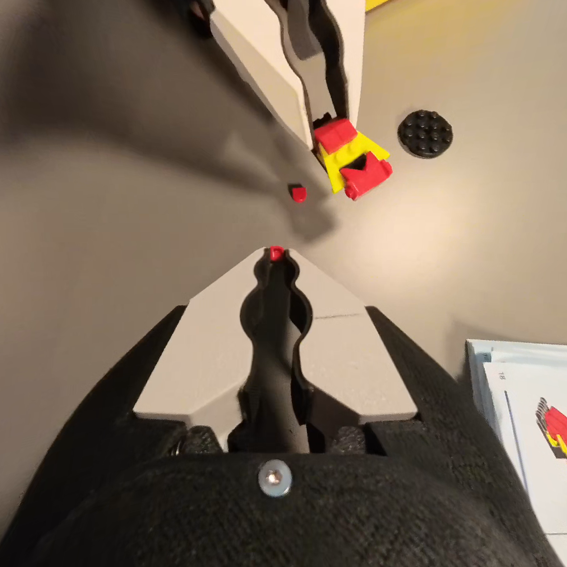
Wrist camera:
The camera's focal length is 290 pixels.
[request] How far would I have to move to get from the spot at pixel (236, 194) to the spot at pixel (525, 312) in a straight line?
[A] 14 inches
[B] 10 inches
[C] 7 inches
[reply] C
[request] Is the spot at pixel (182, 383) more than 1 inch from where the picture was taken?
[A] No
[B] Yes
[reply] B
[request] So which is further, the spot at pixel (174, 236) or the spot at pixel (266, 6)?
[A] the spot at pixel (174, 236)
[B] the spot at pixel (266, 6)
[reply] A
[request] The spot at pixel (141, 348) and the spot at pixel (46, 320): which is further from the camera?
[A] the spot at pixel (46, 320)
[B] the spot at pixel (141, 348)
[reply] A
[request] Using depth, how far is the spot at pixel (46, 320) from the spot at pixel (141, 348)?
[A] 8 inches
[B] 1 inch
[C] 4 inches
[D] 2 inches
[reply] C
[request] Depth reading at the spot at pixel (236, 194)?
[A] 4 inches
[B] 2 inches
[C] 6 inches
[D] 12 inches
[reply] C
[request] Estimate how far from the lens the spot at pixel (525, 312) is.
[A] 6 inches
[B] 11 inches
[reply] A
